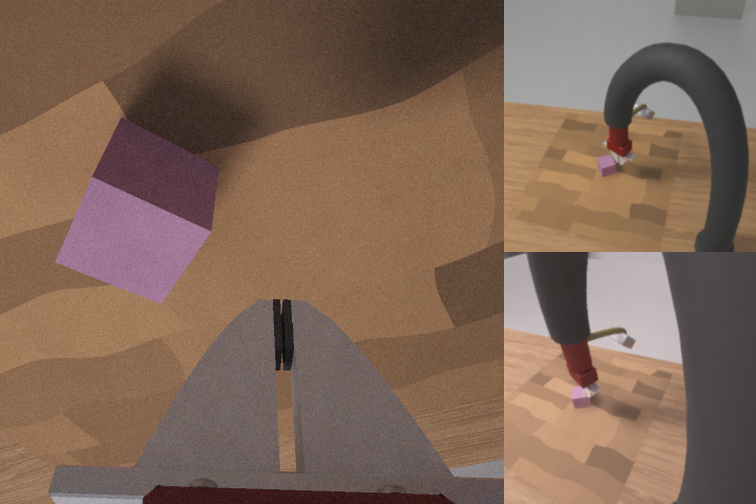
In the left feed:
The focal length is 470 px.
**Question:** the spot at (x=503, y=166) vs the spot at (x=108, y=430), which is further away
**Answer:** the spot at (x=108, y=430)

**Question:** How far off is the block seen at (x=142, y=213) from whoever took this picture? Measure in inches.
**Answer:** ~5.9 inches

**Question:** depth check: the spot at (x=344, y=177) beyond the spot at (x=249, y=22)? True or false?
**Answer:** true

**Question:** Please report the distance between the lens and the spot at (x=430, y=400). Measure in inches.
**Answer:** ~11.4 inches

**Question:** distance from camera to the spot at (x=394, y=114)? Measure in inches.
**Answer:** ~6.7 inches

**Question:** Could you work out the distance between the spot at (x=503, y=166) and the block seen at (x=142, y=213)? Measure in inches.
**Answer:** ~5.4 inches

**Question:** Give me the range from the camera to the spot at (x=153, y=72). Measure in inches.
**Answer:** ~6.3 inches

